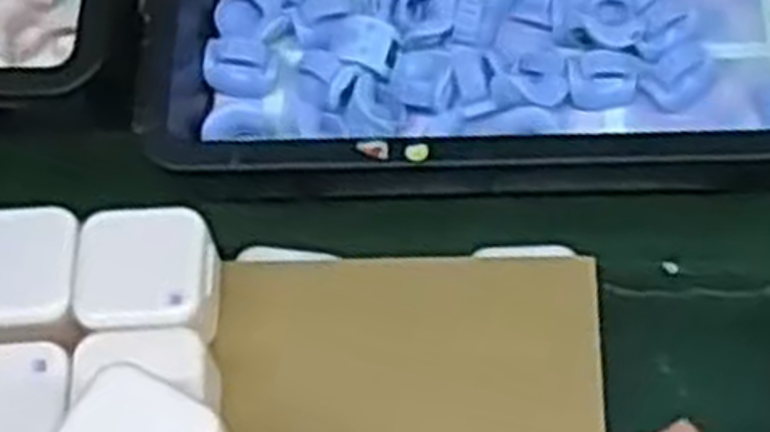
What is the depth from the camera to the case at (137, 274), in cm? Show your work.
Edge pixels: (73, 274), (219, 274)
Physical size parallel to the image plane ≈ 6.4 cm
Size in the image = 219 − 73 = 146 px
Focal length ≈ 1240 px
Depth = focal length × physical size ÷ size in the image = 1240 × 6.4 ÷ 146 = 54.4 cm
